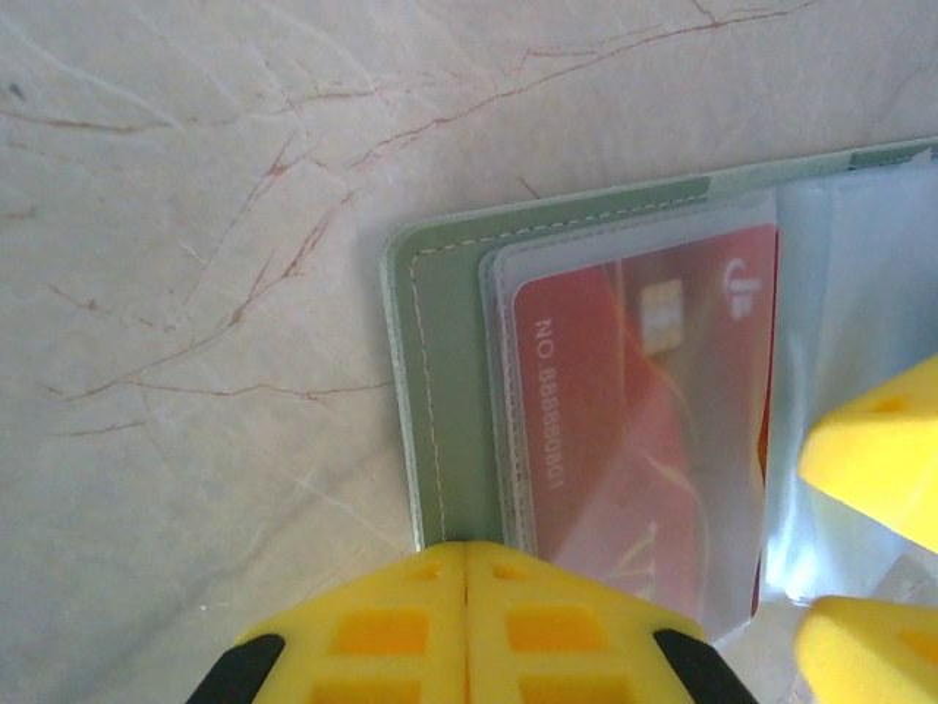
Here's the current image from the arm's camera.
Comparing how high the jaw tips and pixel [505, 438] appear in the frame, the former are lower.
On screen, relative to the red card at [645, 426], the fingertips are lower.
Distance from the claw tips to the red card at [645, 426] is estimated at 3.8 centimetres.
